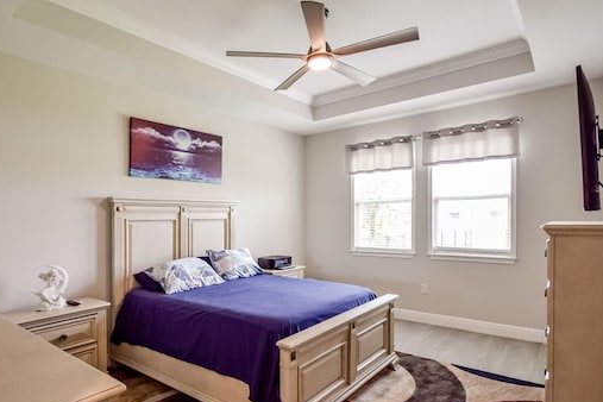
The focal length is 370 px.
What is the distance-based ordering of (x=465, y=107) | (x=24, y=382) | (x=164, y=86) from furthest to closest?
(x=465, y=107), (x=164, y=86), (x=24, y=382)

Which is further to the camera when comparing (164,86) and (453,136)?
(453,136)

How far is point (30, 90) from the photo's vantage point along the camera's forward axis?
8.99 feet

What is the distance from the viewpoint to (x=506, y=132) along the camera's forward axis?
12.7 feet

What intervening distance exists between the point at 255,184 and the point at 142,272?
6.16 ft

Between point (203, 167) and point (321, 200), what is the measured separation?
1.96 meters

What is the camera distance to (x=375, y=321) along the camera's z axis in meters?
2.84

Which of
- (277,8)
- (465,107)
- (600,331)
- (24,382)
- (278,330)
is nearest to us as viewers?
(24,382)

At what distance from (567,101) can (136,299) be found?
14.1ft

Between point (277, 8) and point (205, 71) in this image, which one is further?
point (205, 71)

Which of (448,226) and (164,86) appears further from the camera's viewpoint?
(448,226)

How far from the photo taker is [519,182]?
12.6 feet

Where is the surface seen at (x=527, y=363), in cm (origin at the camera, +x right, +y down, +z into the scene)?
(193, 139, 315)

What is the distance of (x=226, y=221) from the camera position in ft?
13.5

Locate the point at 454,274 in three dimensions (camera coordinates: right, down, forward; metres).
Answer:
(1.73, 0.83, 4.17)

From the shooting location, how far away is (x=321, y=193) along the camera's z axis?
5.33 m

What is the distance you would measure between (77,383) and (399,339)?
11.2ft

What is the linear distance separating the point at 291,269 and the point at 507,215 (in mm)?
2411

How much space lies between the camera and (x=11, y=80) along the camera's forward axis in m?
2.65

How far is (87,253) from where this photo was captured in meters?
2.97

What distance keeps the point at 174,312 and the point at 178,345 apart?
0.77 ft

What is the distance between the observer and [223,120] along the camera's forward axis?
166 inches

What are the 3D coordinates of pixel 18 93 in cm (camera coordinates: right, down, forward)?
(-211, -80, 268)
